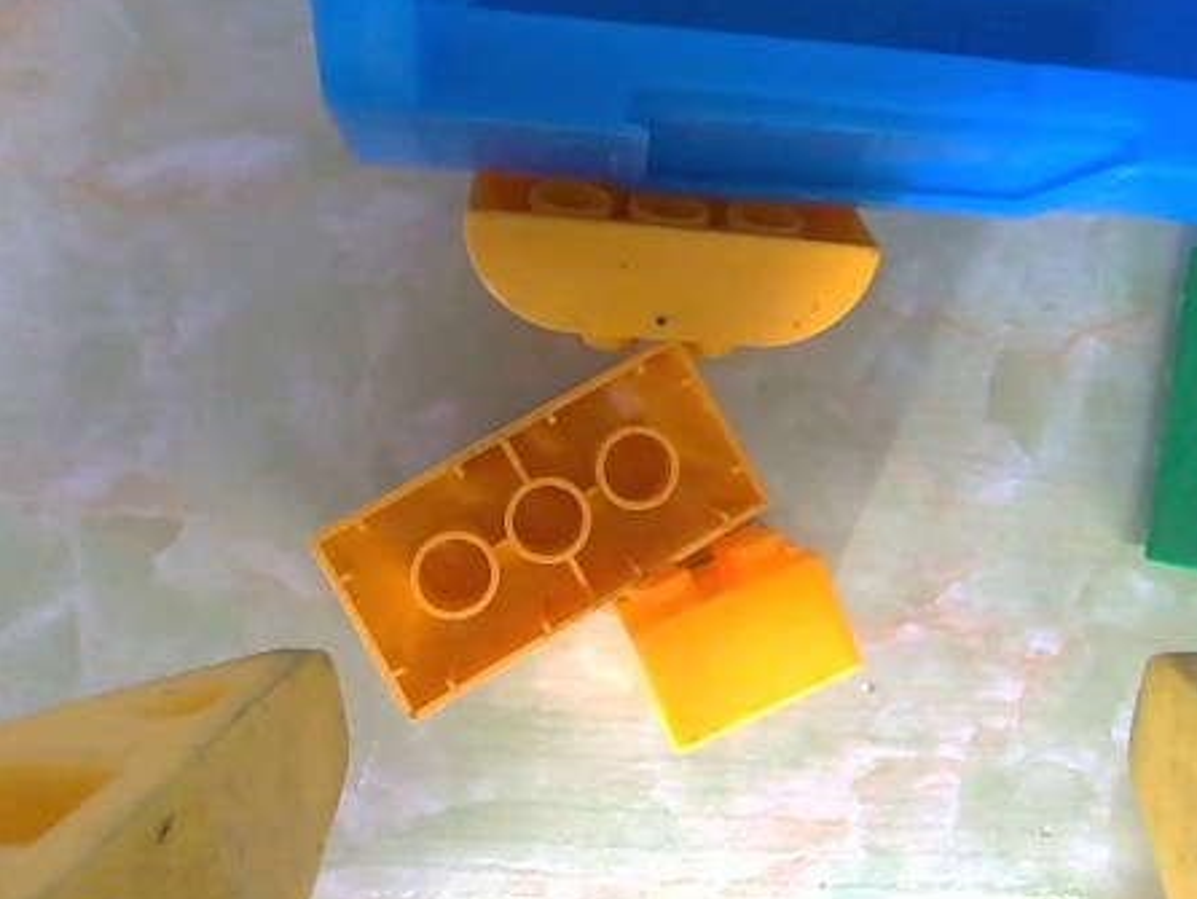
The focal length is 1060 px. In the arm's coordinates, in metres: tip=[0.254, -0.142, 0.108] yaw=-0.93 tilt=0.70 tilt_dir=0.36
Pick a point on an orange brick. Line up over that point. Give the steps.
Orange brick: pixel (543, 527)
Going straight down, the gripper lands at: (634, 571)
Offset right in the image ≈ -0.014 m
Offset up in the image ≈ 0.007 m
Image right, in the arm's axes = (cos(yaw), sin(yaw)) = (cos(-0.93), sin(-0.93)) = (0.598, -0.802)
Image up, in the arm's axes = (-sin(yaw), cos(yaw)) = (0.802, 0.598)
Move = offset right * image right + offset up * image up = -0.014 * (0.598, -0.802) + 0.007 * (0.802, 0.598) = (-0.003, 0.015) m
Target = tip + move = (0.254, -0.142) + (-0.003, 0.015) = (0.251, -0.127) m
Length of the move = sqrt((-0.003)^2 + 0.015^2) = 0.015 m
Lined up to begin with (within 0.02 m)? 0.015 < 0.02, so yes
